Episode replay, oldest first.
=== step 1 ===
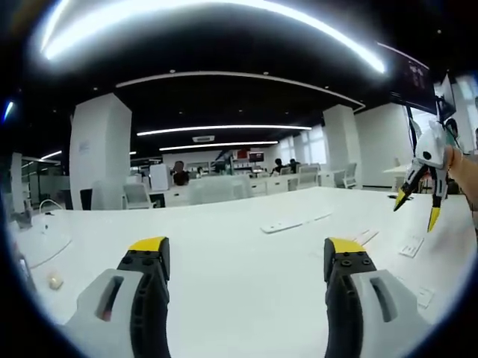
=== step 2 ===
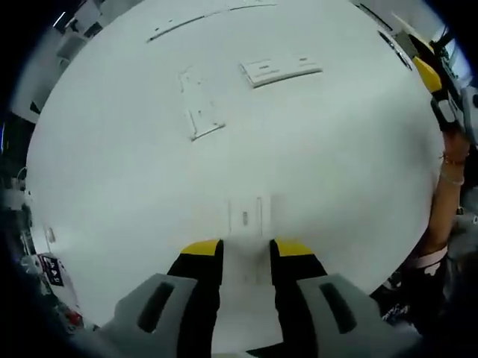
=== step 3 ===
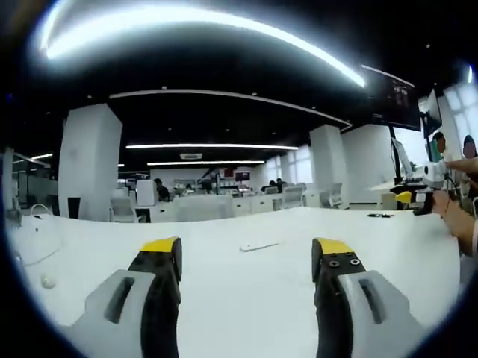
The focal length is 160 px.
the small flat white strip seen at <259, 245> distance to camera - 2 feet
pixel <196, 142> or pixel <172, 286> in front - pixel <172, 286>
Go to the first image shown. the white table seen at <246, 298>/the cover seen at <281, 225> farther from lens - the cover
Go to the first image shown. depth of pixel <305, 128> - 17 feet
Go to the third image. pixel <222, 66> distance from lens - 8 feet
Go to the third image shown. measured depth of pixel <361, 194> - 14 feet
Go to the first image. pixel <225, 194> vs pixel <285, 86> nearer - pixel <225, 194>
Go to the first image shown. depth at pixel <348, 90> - 9 feet
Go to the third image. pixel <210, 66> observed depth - 7 feet
